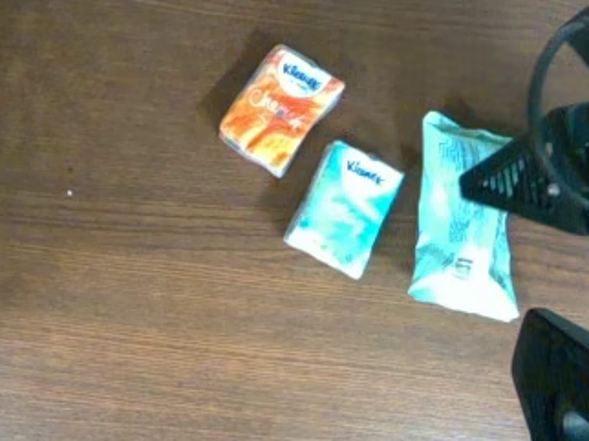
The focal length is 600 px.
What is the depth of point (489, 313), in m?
0.370
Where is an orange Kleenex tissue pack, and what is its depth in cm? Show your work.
Position in the image: (288, 97)
Opposite edges: (247, 156), (312, 63)
Size in the image = √((312 - 247)² + (156 - 63)²) = 113 px
True size ≈ 7.8 cm
Depth = focal length · true size / size in the image = 600 · 7.8 / 113 = 41.4 cm
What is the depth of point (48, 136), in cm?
41.4
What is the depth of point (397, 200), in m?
0.412
